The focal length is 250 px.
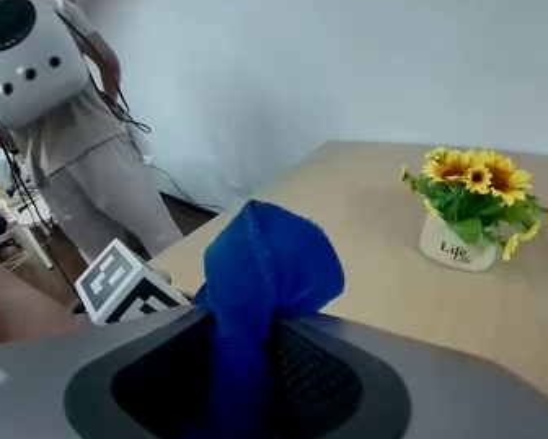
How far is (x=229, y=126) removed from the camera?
4.225 ft

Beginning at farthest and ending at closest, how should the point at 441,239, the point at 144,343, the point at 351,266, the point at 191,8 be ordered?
1. the point at 191,8
2. the point at 351,266
3. the point at 441,239
4. the point at 144,343

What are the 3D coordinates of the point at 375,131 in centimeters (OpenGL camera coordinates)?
(37.6, 31.2, -83.5)

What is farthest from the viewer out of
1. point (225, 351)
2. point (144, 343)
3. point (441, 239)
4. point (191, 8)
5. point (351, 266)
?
point (191, 8)

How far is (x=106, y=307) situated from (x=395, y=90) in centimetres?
90.9

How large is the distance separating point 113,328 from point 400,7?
0.926 metres

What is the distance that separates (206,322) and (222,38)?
1.289 m

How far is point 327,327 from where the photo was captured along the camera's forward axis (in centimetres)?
8.9

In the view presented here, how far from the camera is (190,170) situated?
70.92 inches

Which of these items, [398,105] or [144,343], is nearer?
[144,343]

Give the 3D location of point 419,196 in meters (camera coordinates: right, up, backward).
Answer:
(0.334, 0.046, -0.526)

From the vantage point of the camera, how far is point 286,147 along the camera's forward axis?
3.720 feet

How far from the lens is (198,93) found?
1293 mm

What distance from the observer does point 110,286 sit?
185mm

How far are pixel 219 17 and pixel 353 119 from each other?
2.631ft

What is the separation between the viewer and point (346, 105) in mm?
847

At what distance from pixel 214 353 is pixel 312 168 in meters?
0.759

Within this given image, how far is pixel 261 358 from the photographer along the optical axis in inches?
3.97

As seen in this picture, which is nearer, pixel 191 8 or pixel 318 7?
pixel 318 7

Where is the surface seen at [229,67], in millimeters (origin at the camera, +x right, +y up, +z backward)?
(-212, 749, -1063)

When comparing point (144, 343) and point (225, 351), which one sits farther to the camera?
point (225, 351)

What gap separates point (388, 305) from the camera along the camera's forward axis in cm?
33.2

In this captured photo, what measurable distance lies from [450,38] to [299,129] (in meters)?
0.666
